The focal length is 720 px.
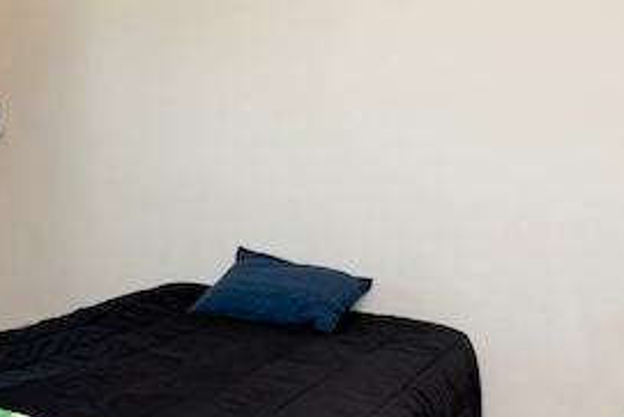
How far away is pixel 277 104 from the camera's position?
122 inches

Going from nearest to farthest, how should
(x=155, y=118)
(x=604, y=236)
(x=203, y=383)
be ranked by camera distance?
(x=203, y=383) → (x=604, y=236) → (x=155, y=118)

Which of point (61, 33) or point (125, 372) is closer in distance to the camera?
point (125, 372)

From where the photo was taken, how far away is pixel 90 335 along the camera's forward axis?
2404 millimetres

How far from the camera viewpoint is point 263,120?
10.3 feet

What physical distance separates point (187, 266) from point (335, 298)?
93 centimetres

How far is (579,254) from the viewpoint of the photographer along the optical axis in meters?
2.66

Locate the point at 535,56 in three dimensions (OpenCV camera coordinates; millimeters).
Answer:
(767, -544, 2671)

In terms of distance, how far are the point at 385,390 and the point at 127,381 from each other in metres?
0.71

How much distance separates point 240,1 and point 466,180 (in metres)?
1.24

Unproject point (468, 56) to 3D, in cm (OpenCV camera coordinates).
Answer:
(56, -57, 276)

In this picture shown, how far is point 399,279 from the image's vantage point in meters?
2.93

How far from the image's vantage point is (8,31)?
3.72 meters

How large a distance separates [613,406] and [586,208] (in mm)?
666

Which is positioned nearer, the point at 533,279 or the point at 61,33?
the point at 533,279

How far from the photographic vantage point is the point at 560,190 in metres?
2.67

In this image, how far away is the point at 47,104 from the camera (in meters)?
3.63

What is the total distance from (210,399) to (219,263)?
4.65 ft

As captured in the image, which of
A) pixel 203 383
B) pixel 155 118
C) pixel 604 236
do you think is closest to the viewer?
pixel 203 383

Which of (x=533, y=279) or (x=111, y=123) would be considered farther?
(x=111, y=123)

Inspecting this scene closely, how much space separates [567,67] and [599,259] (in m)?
0.66

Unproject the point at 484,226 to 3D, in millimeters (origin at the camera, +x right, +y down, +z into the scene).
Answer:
(610, 59, 2785)

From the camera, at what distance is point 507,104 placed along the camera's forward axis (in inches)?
107
